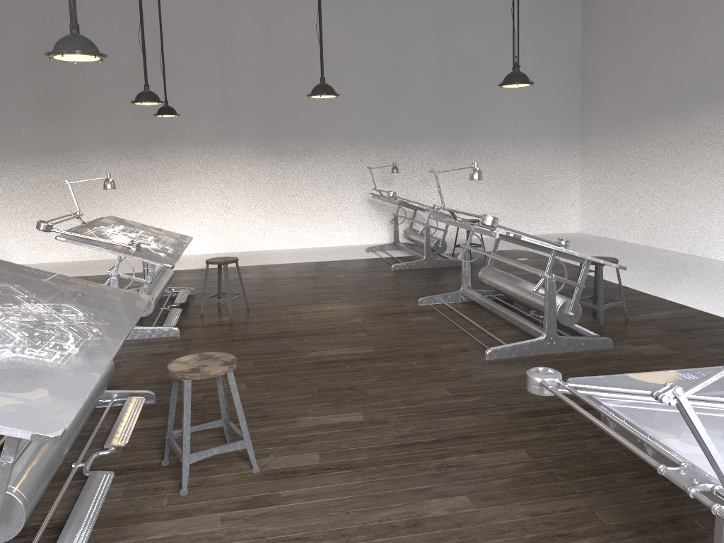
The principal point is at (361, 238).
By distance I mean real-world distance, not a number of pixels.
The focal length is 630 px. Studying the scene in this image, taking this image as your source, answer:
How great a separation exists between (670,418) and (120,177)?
957 centimetres

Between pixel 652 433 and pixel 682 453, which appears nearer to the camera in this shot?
pixel 682 453

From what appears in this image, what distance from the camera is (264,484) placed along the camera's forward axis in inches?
110

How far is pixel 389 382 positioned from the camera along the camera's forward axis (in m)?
4.02

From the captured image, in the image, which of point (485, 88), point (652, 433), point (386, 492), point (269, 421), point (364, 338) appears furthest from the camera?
point (485, 88)

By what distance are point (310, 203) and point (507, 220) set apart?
138 inches

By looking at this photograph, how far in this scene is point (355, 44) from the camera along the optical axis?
10.3 m

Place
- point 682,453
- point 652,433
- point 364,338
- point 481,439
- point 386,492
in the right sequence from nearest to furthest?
1. point 682,453
2. point 652,433
3. point 386,492
4. point 481,439
5. point 364,338

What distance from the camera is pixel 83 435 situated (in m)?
3.38

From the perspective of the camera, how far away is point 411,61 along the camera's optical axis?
10461 millimetres

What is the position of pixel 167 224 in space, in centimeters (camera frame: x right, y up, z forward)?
(-312, 23, 1003)

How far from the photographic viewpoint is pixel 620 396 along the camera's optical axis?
1613 mm

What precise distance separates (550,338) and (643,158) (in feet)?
20.0

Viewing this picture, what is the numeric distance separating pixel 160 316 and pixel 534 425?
3929mm

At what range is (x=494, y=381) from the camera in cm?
398

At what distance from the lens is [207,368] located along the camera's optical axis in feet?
9.21

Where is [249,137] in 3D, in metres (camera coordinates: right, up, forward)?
(-1.81, 1.64, 10.12)

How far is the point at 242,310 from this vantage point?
6.16 meters

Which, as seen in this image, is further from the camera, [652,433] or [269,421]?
[269,421]

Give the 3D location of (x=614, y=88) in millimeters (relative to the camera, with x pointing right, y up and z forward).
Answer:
(4066, 2432, 10100)

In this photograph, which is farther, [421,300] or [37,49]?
[37,49]

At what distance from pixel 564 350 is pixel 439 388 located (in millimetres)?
1164

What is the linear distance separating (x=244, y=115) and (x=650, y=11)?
6.30m
